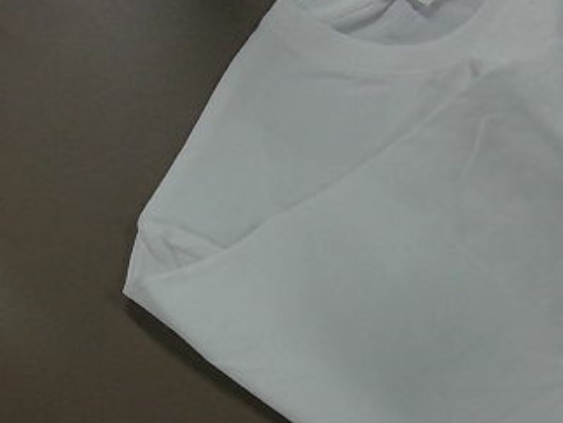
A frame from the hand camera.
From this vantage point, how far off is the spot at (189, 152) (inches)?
Maybe 19.0 inches.
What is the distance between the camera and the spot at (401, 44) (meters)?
Approximately 0.521 meters.
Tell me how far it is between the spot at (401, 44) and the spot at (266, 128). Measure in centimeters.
Around 10.3 centimeters, point to point.
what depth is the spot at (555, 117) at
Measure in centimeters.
Approximately 49.8 centimeters.
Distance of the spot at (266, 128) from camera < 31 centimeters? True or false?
false
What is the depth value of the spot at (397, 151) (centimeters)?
Looks like 48.8 centimeters.
